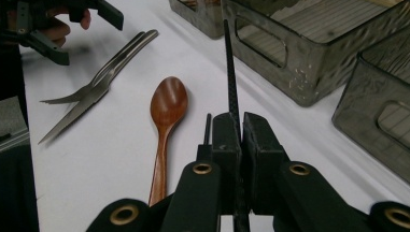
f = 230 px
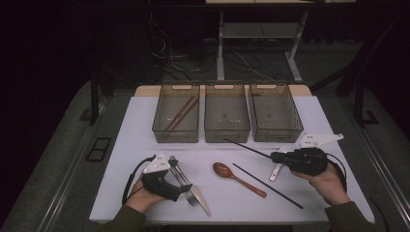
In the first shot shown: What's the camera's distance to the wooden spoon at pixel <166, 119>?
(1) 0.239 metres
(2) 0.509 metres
1
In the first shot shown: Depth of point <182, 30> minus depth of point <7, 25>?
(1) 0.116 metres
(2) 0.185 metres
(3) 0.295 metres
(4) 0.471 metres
1
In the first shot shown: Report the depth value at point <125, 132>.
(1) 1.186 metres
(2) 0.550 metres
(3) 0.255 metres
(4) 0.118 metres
3
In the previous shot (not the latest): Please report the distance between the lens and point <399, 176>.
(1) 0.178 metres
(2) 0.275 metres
1
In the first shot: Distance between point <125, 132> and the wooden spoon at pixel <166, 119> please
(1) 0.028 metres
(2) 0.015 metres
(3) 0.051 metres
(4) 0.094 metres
3
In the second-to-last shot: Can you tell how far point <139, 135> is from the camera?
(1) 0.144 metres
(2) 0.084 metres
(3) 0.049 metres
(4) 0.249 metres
4
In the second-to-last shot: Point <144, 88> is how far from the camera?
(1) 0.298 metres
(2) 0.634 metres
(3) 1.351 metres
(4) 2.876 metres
1
